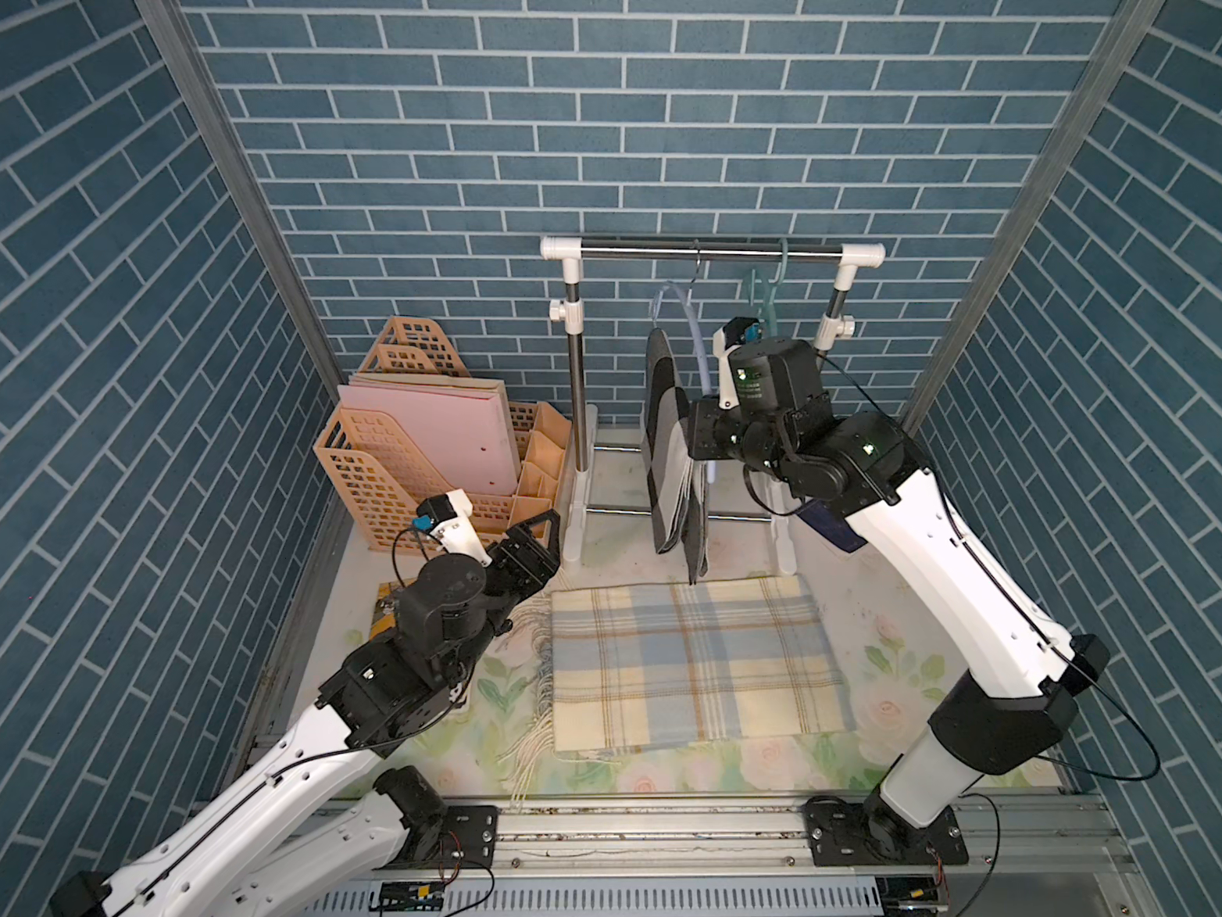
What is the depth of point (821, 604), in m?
0.970
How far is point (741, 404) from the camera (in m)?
0.513
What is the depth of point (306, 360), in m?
1.078
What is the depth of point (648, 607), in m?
0.943
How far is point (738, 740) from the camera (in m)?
0.829
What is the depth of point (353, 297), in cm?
102.9
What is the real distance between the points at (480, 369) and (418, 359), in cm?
16.6
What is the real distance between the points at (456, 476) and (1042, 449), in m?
0.930
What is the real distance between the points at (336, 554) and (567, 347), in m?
0.586
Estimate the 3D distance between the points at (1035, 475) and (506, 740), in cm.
90.5
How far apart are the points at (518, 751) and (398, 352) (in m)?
0.669
